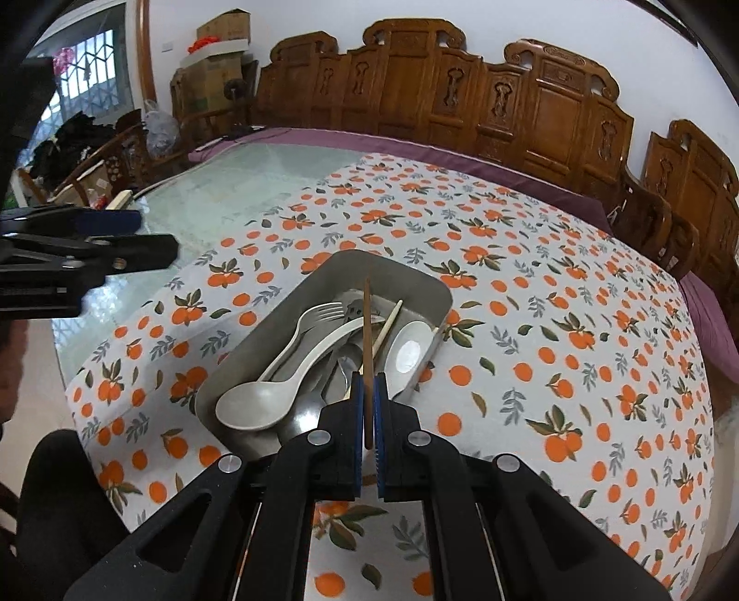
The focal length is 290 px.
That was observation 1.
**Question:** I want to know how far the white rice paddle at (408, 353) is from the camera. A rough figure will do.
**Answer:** 23 cm

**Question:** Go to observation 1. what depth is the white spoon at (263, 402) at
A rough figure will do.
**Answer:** 20 cm

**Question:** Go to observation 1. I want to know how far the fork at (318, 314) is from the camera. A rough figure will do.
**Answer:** 27 cm

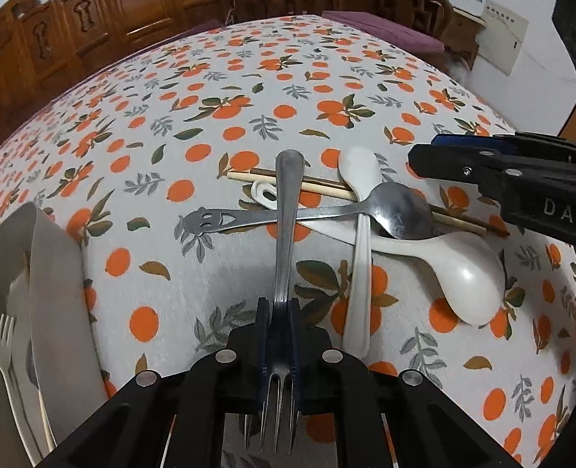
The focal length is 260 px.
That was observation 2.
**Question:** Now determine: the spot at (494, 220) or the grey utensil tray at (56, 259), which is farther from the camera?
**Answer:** The spot at (494, 220)

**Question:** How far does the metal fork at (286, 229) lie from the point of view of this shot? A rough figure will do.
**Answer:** 15 cm

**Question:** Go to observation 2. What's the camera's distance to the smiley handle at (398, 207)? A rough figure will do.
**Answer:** 15 cm

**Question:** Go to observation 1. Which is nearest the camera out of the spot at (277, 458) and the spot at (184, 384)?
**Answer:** The spot at (277, 458)

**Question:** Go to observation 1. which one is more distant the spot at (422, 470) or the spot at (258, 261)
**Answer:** The spot at (258, 261)

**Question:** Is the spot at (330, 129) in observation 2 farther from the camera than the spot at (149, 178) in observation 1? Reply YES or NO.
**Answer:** NO

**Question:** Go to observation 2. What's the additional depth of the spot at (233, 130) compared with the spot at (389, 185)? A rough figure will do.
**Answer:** 5 cm

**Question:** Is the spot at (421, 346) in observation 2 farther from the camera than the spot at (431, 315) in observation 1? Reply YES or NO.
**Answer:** NO

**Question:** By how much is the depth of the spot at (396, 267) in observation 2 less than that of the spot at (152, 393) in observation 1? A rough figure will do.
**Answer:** 8 cm

